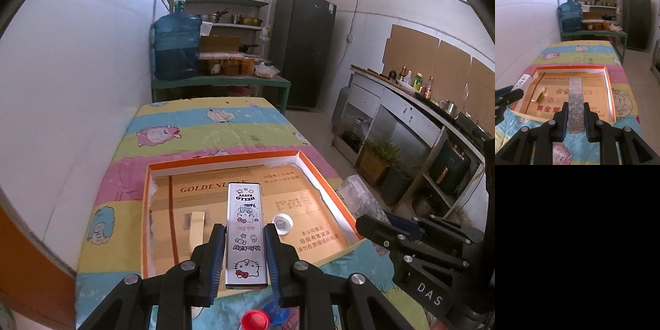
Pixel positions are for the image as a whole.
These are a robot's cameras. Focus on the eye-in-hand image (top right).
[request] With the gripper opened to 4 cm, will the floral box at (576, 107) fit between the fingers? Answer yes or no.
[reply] Yes
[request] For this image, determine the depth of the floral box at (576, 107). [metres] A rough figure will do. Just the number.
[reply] 0.11
